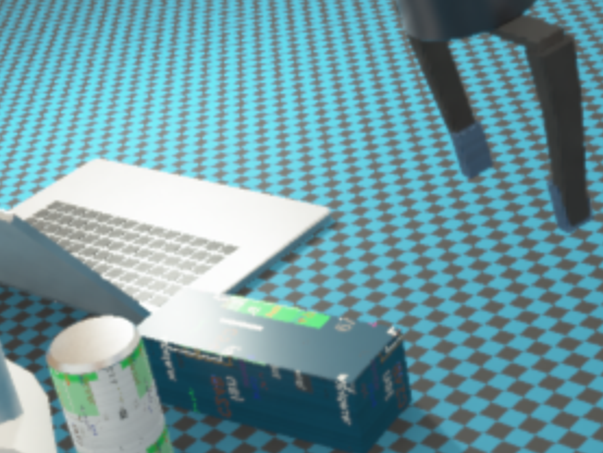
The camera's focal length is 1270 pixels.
How far is the point at <33, 205> located from the laptop at pixel <131, 238>?
16.3 cm
How far is the point at <120, 395> located from the point at <547, 35>?
38.9 cm
How far is the point at <554, 264> located from the point at <64, 434>?
43.0 cm
